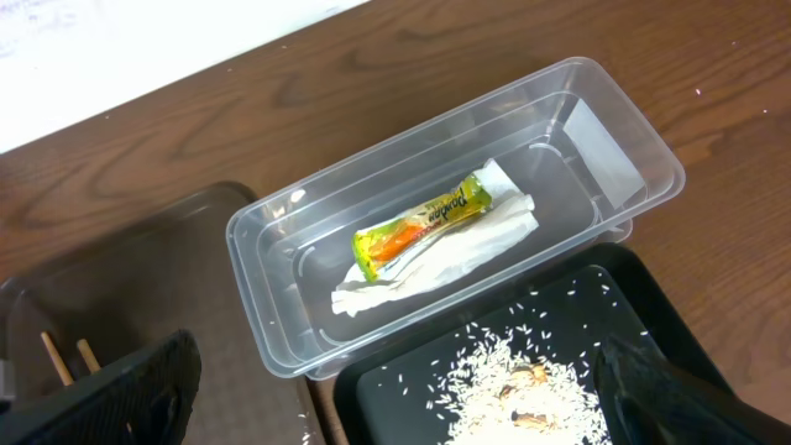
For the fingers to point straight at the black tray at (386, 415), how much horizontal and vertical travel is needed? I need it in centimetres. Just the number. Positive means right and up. -0.6, -22.1
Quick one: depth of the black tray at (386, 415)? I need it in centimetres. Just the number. 34.0
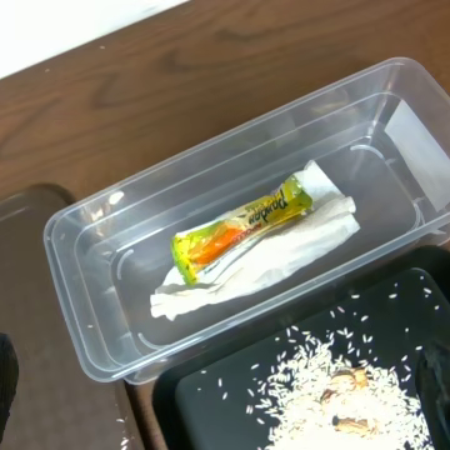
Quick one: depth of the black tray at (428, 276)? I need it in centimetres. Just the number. 35.4
